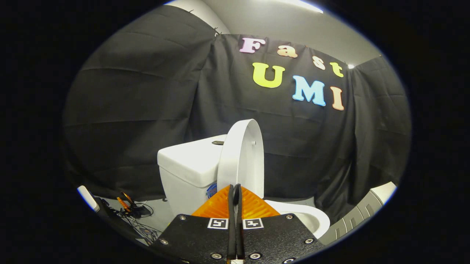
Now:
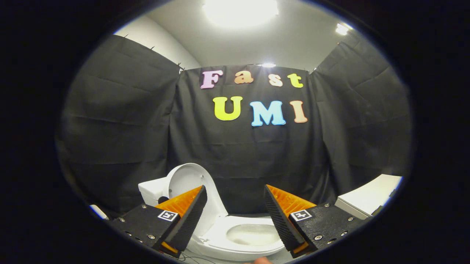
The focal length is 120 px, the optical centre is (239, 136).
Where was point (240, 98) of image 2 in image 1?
[282, 69]
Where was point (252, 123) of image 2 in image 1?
[293, 96]
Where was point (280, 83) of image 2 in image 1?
[323, 67]
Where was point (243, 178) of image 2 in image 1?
[271, 153]
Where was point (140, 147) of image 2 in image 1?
[158, 102]
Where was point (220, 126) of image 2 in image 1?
[257, 91]
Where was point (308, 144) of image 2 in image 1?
[339, 133]
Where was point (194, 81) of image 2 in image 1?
[232, 44]
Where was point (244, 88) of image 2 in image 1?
[287, 61]
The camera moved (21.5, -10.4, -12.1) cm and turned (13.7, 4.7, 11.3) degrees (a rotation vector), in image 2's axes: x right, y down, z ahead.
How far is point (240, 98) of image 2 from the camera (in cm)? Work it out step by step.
Match in image 1: (282, 69)
Lens distortion: too large to triangulate
Depth ≈ 134.4 cm
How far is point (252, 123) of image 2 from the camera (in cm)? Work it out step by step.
Match in image 1: (293, 96)
Lens distortion: too large to triangulate
Depth ≈ 124.4 cm
